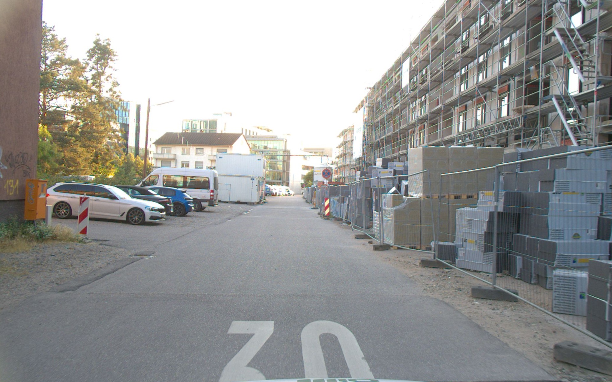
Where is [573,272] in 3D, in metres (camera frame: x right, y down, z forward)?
(3.57, 1.10, 7.00)

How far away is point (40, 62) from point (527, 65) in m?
17.1

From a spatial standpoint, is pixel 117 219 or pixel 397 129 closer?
pixel 117 219

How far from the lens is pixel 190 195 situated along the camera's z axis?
27663mm

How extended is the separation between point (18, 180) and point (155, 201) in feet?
30.7

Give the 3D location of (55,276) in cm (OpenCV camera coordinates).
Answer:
(-438, 145, 882)

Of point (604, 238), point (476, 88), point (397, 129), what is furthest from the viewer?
point (397, 129)

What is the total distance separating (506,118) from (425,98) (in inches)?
703

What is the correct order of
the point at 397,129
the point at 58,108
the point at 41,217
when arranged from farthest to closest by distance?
the point at 58,108
the point at 397,129
the point at 41,217

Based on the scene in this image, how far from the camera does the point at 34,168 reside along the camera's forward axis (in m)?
13.3

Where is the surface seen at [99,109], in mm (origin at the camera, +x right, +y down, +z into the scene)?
(-24198, -8573, 58934)

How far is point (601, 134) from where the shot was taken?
665 inches

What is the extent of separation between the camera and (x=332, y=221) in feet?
88.4

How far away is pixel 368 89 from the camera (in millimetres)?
55101

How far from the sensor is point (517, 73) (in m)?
22.3

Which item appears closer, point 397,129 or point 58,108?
point 397,129

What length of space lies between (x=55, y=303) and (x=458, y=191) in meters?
11.2

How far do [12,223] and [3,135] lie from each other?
200cm

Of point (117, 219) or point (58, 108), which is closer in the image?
point (117, 219)

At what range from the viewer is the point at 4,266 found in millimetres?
9273

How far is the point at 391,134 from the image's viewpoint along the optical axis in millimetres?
45888

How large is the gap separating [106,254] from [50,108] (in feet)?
181

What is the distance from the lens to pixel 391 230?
14990mm
